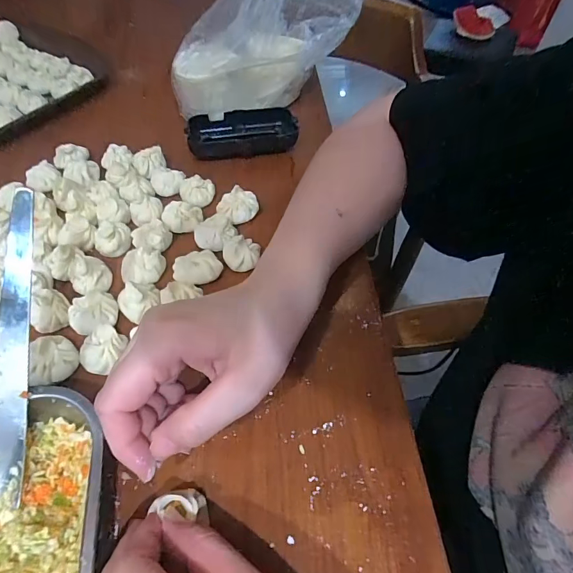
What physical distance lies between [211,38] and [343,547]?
0.449m

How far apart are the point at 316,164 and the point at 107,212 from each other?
0.585 ft

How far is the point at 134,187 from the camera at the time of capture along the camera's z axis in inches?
13.47

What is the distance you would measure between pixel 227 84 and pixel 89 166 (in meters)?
0.162

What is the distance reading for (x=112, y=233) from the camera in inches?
12.03

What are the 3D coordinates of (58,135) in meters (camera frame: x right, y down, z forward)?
(-0.250, -0.164, 0.410)

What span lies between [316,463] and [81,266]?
8.44 inches

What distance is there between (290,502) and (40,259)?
0.827 feet

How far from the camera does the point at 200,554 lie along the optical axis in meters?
0.168

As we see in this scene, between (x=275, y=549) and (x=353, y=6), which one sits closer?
(x=275, y=549)

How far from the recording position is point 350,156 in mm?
293

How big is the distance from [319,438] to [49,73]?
20.79 inches

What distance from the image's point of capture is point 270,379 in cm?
20.0

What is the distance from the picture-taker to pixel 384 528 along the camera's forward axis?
0.217m

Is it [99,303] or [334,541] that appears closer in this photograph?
[334,541]

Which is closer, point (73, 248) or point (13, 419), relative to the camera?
point (13, 419)

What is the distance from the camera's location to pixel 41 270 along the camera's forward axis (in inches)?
11.17

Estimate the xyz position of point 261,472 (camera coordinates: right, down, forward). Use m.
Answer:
(-0.016, 0.110, 0.228)

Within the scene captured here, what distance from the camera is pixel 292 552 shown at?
20.6 cm

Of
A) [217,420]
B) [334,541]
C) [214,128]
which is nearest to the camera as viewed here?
[217,420]

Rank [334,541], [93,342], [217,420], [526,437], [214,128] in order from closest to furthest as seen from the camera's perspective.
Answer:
1. [217,420]
2. [334,541]
3. [93,342]
4. [526,437]
5. [214,128]

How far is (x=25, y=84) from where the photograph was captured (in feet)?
1.522

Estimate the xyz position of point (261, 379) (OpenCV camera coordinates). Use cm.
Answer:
(-1.4, 4.8, 19.8)
